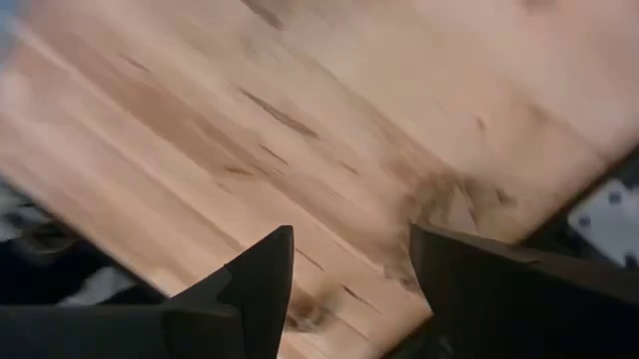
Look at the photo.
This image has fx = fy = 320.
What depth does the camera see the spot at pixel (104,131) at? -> about 0.379m
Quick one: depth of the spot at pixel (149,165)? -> about 0.381m
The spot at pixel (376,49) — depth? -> about 0.300m
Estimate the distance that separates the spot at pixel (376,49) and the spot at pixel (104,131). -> about 0.324m
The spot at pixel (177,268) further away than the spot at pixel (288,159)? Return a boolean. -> true
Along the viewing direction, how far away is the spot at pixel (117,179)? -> about 0.396m
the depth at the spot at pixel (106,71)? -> about 0.355m
